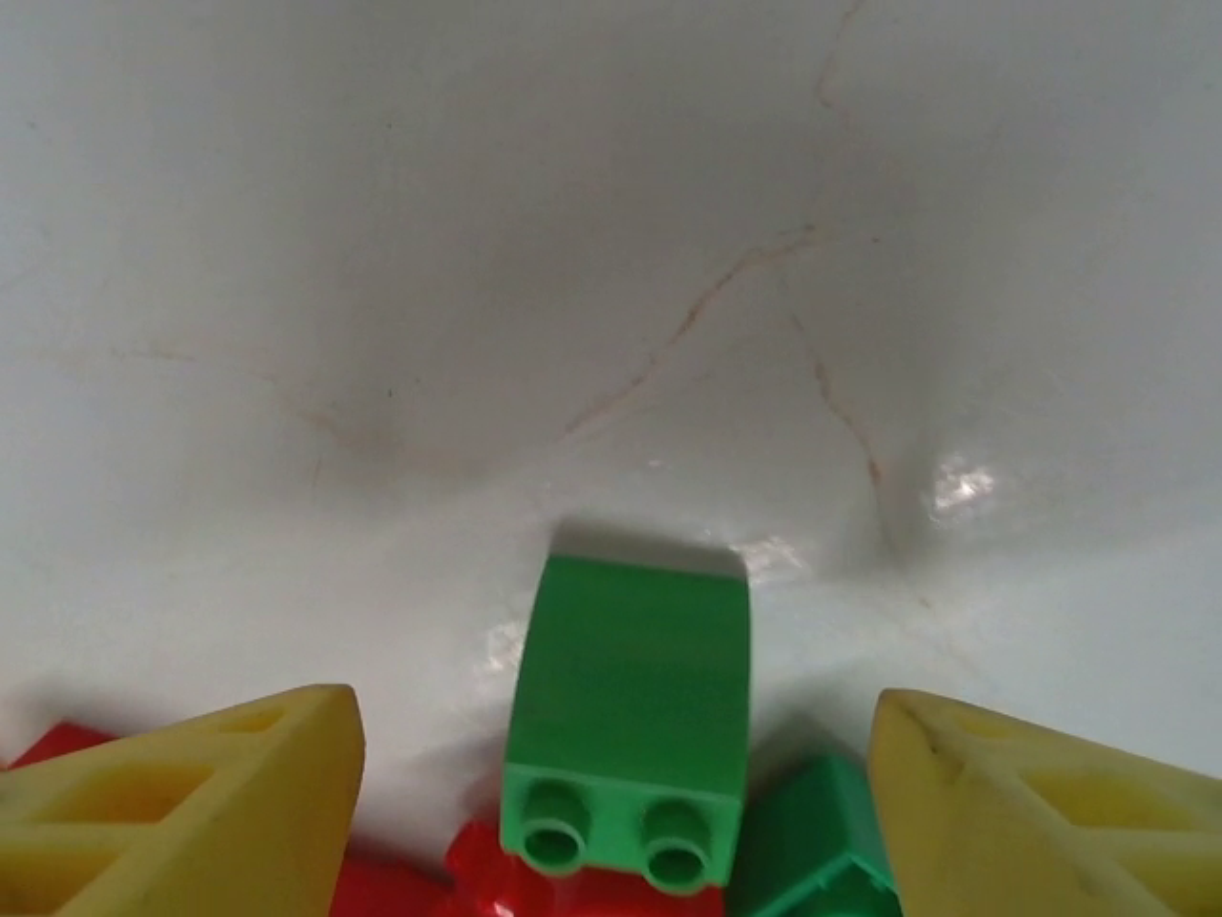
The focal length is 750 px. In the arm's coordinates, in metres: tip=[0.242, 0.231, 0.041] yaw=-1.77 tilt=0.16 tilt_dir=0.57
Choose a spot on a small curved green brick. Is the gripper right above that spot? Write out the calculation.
Small curved green brick: pixel (631, 707)
Going straight down, the gripper lands at: (623, 695)
Gap right in the picture: about 0.002 m
Gap up in the picture: about -0.003 m
Picture right, in the arm's axes = (cos(yaw), sin(yaw)) = (cos(-1.77), sin(-1.77)) = (-0.198, -0.980)
Picture up, in the arm's axes = (-sin(yaw), cos(yaw)) = (0.980, -0.198)
Move = gap right * picture right + gap up * picture up = 0.002 * (-0.198, -0.980) + (-0.003) * (0.980, -0.198) = (-0.003, -0.001) m
Target = tip + move = (0.242, 0.231) + (-0.003, -0.001) = (0.239, 0.230) m
Distance to move = sqrt((-0.003)^2 + (-0.001)^2) = 0.003 m
Lined up (within 0.02 m)? 0.003 < 0.02, so yes
